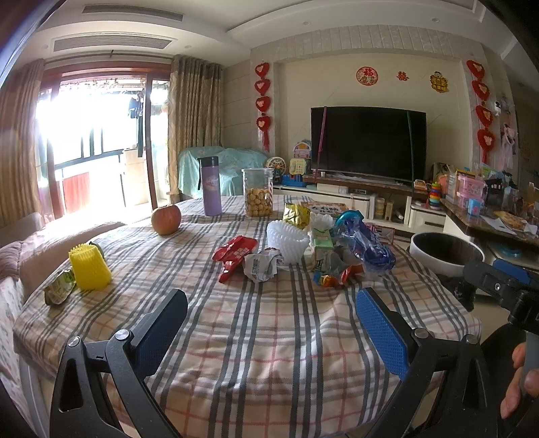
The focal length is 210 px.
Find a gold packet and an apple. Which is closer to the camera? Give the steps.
Gold packet: pixel (296, 216), depth ≈ 38.7 cm
Apple: pixel (166, 219), depth ≈ 51.6 cm
Depths: 38.7 < 51.6
Answer: gold packet
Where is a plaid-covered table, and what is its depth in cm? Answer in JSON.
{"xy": [270, 354], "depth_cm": 19.7}
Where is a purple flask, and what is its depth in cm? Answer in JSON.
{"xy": [211, 187], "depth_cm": 64.6}
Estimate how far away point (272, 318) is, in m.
0.254
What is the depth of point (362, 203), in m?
1.783
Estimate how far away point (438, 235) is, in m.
0.426
